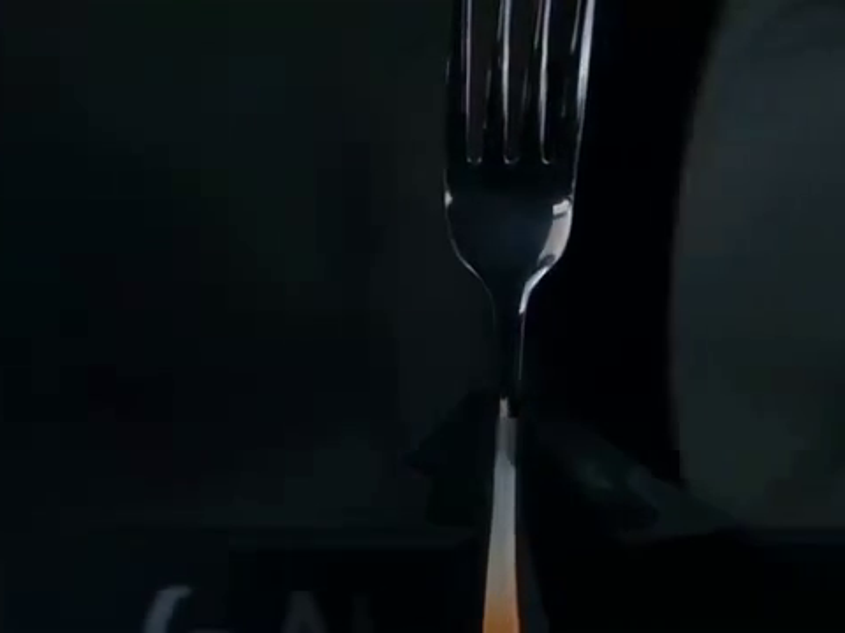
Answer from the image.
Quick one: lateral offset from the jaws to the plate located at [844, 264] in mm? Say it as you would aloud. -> One hundred fifty-one millimetres right
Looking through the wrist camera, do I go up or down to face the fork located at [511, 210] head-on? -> Up
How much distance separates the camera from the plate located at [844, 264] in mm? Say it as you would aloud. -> Two hundred thirty-seven millimetres
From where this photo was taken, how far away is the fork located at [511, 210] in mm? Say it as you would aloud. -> One hundred thirteen millimetres
